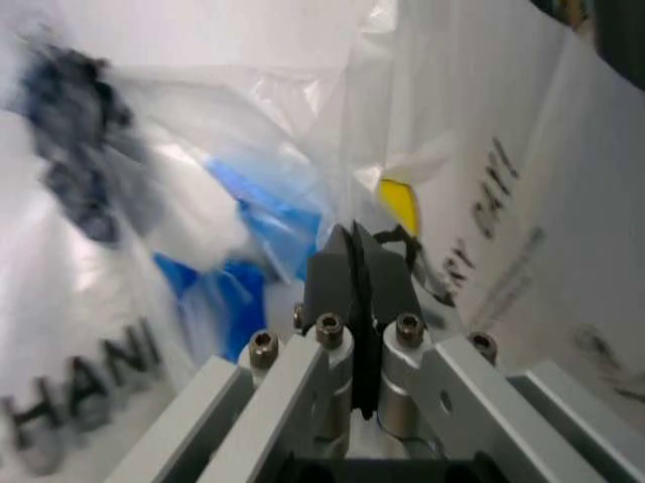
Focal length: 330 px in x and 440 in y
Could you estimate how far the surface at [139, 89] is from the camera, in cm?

28.4

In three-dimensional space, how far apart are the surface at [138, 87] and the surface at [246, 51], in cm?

10.8

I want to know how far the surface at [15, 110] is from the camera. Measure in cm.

23.8

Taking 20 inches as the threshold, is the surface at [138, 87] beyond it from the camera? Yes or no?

No

